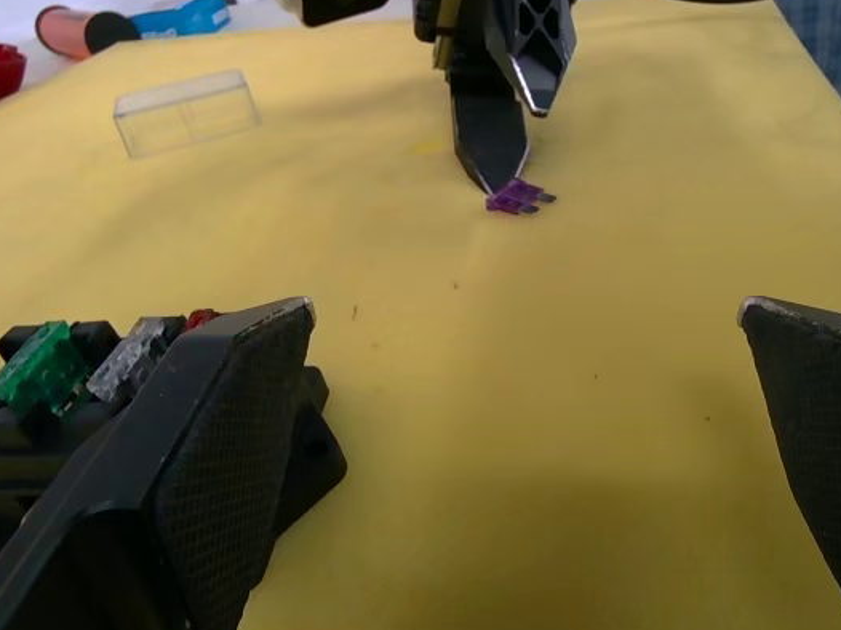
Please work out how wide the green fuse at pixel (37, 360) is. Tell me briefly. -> I'd put it at 1.8 cm.
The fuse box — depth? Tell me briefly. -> The depth is 11.9 cm.
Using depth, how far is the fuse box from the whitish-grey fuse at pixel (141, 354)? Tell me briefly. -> Looks like 2.1 cm.
